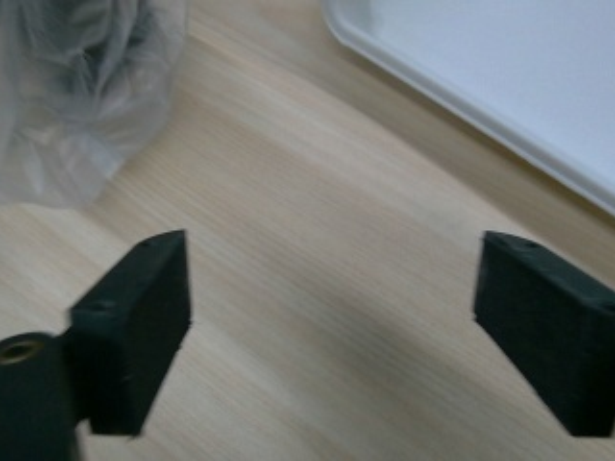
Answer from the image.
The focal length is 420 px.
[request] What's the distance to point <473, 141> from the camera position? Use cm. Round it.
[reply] Roughly 17cm
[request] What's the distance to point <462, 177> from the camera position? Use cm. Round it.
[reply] Roughly 16cm
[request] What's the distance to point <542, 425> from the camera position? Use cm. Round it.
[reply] Roughly 14cm
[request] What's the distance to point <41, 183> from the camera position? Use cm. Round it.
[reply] Roughly 18cm
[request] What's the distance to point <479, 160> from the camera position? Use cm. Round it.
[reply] Roughly 16cm
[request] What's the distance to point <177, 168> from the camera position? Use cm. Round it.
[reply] Roughly 18cm
